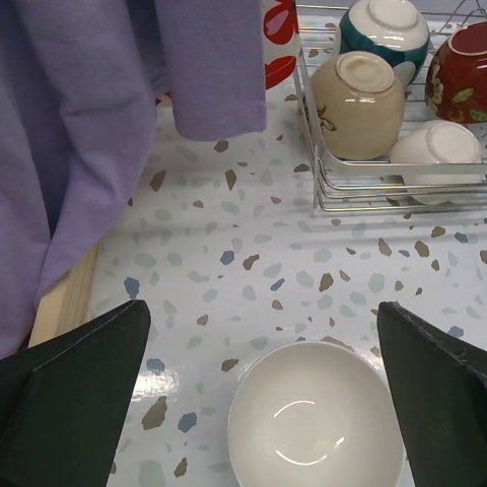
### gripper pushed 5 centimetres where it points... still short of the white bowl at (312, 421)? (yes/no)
no

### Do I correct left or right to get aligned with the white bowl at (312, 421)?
right

